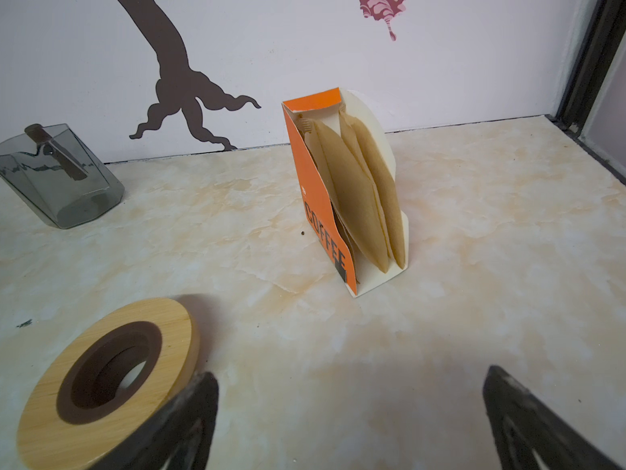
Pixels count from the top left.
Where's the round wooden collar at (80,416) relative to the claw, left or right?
left
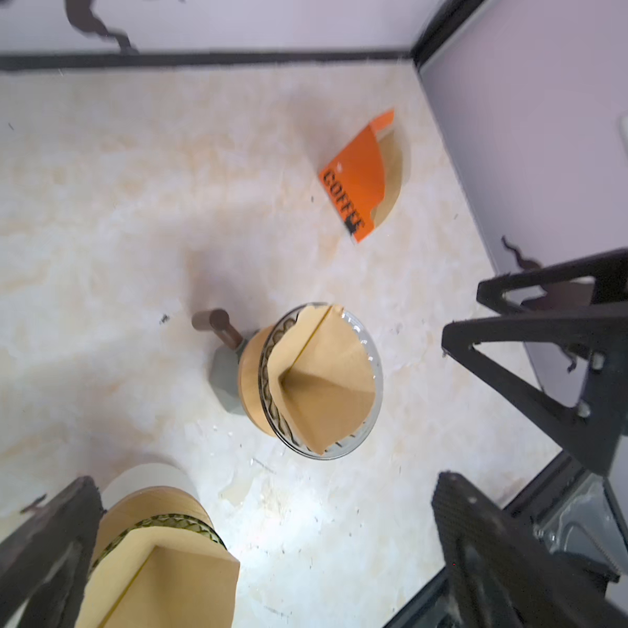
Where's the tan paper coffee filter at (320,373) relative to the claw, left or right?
right
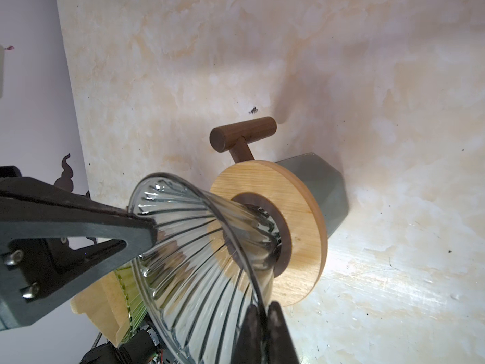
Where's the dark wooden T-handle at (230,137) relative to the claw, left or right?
left
